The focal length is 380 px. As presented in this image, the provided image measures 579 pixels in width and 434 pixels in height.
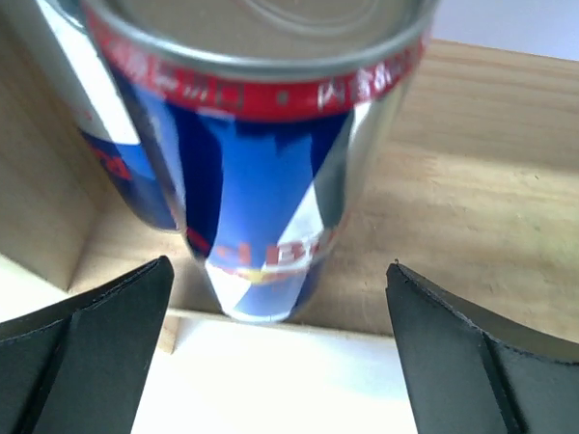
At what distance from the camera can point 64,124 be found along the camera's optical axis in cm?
14.1

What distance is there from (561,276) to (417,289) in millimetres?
113

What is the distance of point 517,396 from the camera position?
6.3 cm

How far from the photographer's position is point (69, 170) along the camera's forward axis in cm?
15.0

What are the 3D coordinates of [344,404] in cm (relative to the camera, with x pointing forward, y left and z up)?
(33.9, -5.0, -17.2)

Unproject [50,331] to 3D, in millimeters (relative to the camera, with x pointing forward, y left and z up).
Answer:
(78, 50, -24)

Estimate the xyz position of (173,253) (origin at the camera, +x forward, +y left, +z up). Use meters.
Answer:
(0.169, 0.052, -0.016)

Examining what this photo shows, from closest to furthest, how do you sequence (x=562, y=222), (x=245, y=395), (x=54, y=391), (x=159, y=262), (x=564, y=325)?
1. (x=54, y=391)
2. (x=159, y=262)
3. (x=564, y=325)
4. (x=562, y=222)
5. (x=245, y=395)

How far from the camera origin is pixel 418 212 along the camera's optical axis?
7.46 inches

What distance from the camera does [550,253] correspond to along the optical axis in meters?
0.184

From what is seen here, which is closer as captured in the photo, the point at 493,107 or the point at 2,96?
the point at 2,96

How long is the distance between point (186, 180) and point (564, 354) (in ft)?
0.237

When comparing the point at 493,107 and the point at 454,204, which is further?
the point at 493,107

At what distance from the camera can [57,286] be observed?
15.2 cm

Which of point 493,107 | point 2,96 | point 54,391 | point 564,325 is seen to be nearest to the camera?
point 54,391

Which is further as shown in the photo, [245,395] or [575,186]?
[245,395]

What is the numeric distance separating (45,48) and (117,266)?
101 mm

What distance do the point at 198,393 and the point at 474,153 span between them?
11.71 inches

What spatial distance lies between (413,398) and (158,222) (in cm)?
11.9

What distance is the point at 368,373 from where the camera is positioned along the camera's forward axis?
35.3 centimetres

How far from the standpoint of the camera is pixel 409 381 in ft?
0.394

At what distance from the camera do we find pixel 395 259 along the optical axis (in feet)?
0.581

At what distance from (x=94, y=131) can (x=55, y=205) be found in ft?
0.164
